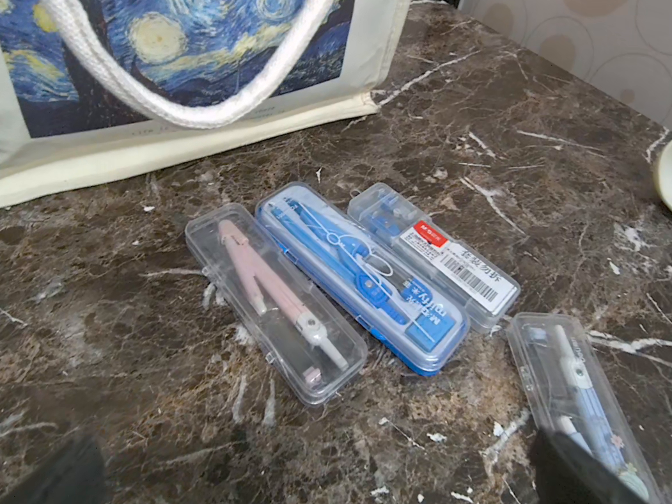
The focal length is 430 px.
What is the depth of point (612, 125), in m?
0.473
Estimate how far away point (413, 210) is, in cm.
32.0
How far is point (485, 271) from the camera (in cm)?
28.5
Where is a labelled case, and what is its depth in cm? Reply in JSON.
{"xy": [395, 301], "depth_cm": 26.3}
